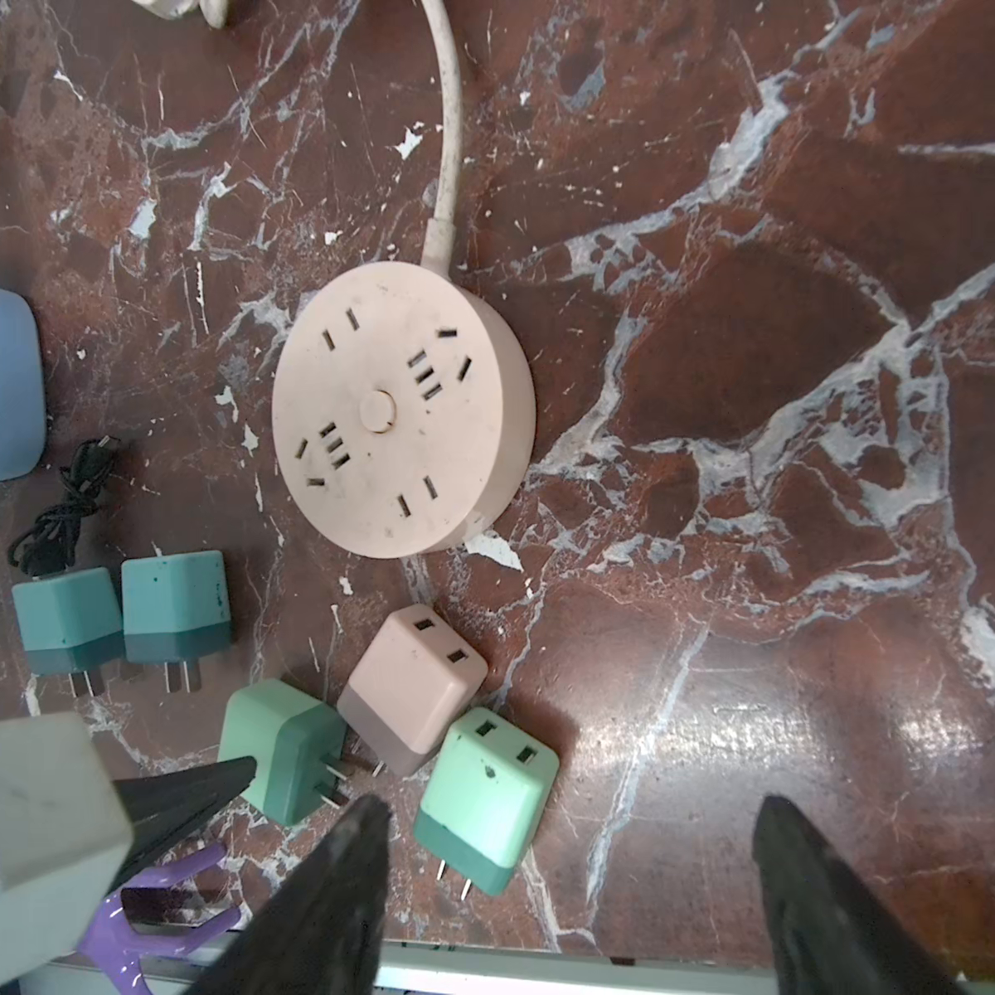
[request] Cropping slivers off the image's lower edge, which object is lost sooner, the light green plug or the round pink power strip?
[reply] the light green plug
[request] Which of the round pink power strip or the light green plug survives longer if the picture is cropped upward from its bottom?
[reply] the round pink power strip
